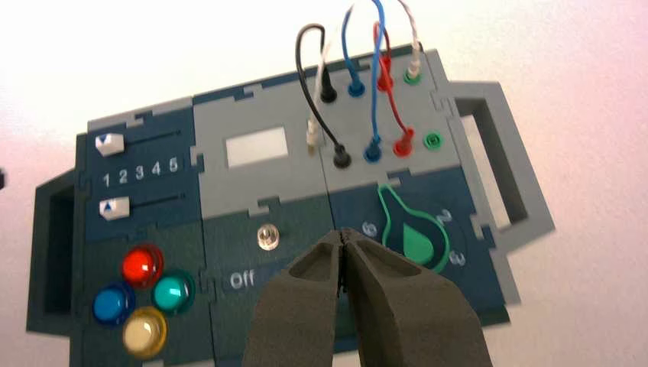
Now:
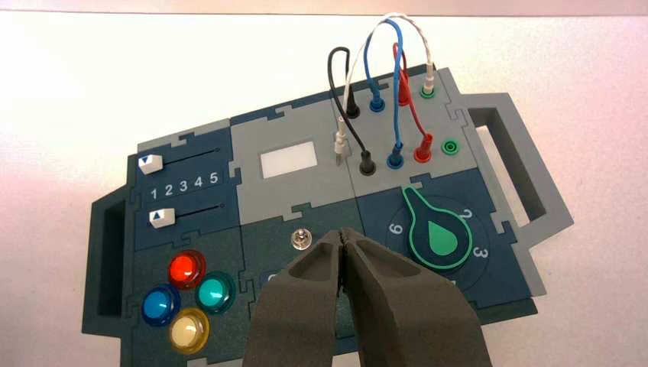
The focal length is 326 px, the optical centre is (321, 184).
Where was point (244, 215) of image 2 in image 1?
[206, 208]
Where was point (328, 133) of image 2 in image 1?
[303, 119]
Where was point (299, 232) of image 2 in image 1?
[265, 229]
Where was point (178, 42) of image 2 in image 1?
[140, 0]
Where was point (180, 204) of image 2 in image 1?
[136, 193]
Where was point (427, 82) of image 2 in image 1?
[412, 66]
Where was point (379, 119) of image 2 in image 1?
[358, 106]
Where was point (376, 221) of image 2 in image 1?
[348, 220]
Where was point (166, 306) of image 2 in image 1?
[119, 305]
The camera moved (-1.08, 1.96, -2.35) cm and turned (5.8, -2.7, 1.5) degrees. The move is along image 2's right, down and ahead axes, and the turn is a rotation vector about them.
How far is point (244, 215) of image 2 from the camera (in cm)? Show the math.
In image 1: (206, 208)
Lens distortion: small
Corrected for the turn = (206, 208) rotated by (-5.8, 2.7, -1.5) degrees = (223, 244)
Shift in y = 244 − 215 = 29 px
Pixels from centre = 244 − 184 = 60 px
Depth = (focal length × move down − pixels from centre × move ahead) ÷ shift = (326 × 1.96 − 60 × (-2.35)) ÷ 29 = (638.96 − (-141)) ÷ 29 = 779.96 ÷ 29 = 26.9 cm
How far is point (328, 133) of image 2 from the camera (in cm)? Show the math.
In image 1: (303, 119)
Lens distortion: small
Corrected for the turn = (303, 119) rotated by (-5.8, 2.7, -1.5) degrees = (317, 153)
Shift in y = 153 − 133 = 20 px
Pixels from centre = 153 − 184 = -31 px
Depth = (focal length × move down − pixels from centre × move ahead) ÷ shift = (326 × 1.96 − (-31) × (-2.35)) ÷ 20 = (638.96 − 72.85) ÷ 20 = 566.11 ÷ 20 = 28.3 cm
